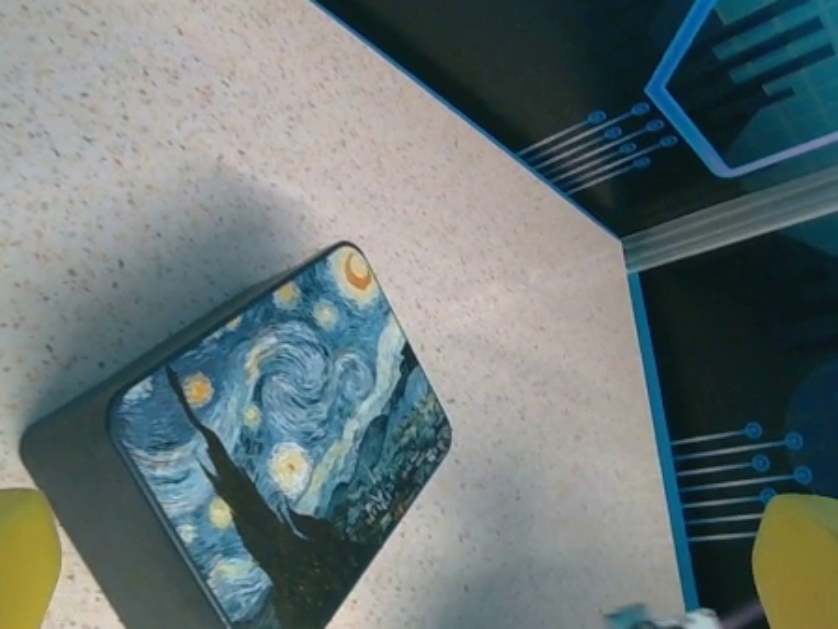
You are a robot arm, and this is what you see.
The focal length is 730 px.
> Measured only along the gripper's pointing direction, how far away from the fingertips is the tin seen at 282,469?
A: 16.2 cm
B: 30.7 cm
A
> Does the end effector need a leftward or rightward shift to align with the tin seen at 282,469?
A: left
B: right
A
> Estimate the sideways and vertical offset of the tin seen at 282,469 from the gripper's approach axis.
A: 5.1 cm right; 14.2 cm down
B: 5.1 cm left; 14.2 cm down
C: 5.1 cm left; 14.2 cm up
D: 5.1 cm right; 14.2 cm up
B
